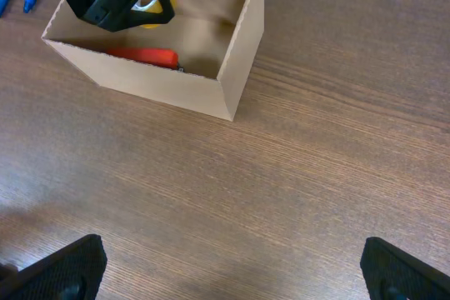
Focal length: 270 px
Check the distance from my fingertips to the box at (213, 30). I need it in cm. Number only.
33.6
